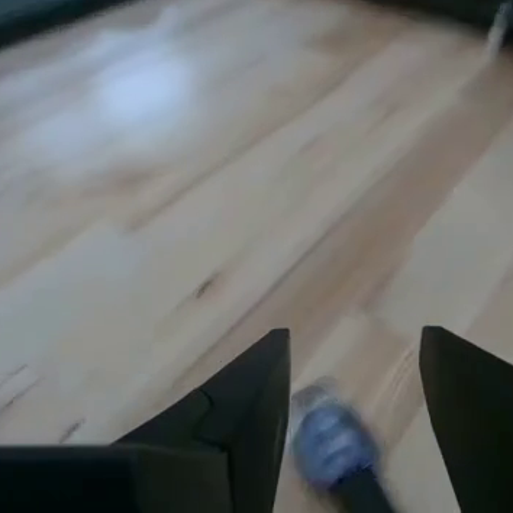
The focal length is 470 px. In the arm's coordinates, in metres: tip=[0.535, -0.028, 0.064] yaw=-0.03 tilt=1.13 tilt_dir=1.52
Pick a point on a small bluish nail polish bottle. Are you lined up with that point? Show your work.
Small bluish nail polish bottle: pixel (336, 447)
Spot straight below the gripper: (345, 439)
Error right in the image ≈ -0.003 m
Error up in the image ≈ -0.002 m
Image right, in the arm's axes = (cos(yaw), sin(yaw)) = (cos(-0.03), sin(-0.03)) = (1.000, -0.030)
Image up, in the arm's axes = (-sin(yaw), cos(yaw)) = (0.030, 1.000)
Move = error right × image right + error up × image up = -0.003 × (1.000, -0.030) + (-0.002) × (0.030, 1.000) = (-0.003, -0.002) m
New position = tip + move = (0.535, -0.028) + (-0.003, -0.002) = (0.532, -0.030) m
Distance to move = √((-0.003)² + (-0.002)²) = 0.004 m
Lined up (within 0.02 m)? 0.004 < 0.02, so yes
